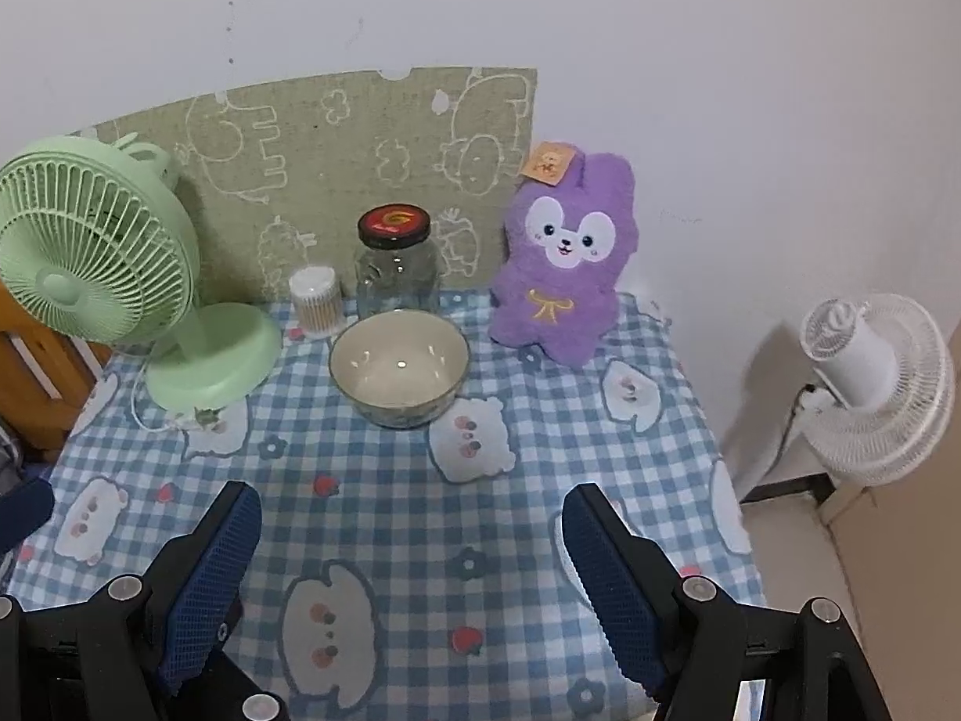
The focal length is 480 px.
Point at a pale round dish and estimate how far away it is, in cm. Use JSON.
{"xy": [398, 365], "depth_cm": 47.2}
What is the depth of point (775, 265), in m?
0.539
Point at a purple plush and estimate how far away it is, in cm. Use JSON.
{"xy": [572, 237], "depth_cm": 43.8}
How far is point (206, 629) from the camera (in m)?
0.079
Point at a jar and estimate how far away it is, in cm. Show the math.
Location: (398, 262)
Edges: (394, 203), (399, 308)
Span in pixels = sqrt((399 - 394)^2 + (308 - 203)^2) = 105 px
True span: about 10.8 cm
Depth = focal length * true span / span in pixels = 480 * 10.8 / 105 = 49.4 cm
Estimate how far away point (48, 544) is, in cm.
36.5
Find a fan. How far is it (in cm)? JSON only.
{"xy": [90, 237], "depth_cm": 27.8}
